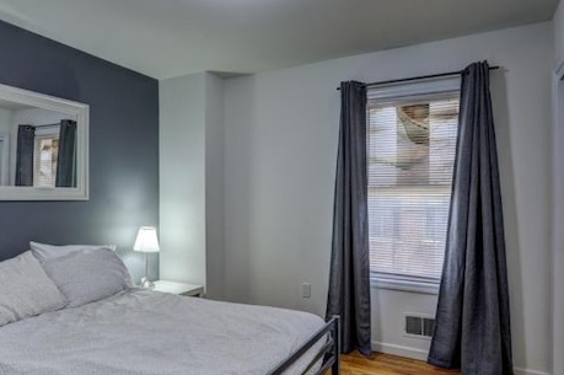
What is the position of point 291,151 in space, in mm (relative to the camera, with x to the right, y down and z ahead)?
(90, -330, 3739)

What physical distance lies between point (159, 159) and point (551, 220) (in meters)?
3.37

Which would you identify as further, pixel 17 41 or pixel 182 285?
pixel 182 285

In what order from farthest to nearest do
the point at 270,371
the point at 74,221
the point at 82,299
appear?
the point at 74,221 > the point at 82,299 > the point at 270,371

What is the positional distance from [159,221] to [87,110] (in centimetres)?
127

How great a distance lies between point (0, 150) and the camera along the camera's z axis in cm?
269

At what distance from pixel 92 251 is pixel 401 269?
243 cm

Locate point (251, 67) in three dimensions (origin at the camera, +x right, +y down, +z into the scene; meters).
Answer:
(-0.29, -1.11, 3.72)

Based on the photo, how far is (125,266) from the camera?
339 centimetres

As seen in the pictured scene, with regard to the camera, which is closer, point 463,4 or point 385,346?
point 463,4

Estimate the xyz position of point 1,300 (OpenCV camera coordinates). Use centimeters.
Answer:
(-158, 64, 217)

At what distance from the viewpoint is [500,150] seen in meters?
2.95

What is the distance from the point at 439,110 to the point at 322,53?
3.49 ft

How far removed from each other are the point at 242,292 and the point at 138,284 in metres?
1.00

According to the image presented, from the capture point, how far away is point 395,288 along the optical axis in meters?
3.28

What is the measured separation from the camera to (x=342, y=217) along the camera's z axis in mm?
3326

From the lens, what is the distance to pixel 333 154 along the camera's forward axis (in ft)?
11.6

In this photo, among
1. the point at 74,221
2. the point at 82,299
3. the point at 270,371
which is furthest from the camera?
the point at 74,221

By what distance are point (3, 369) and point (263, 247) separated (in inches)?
96.9

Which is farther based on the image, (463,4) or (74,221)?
(74,221)

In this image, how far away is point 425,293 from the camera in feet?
10.4

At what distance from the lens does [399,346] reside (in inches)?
128

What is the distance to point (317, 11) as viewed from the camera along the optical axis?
2.66m
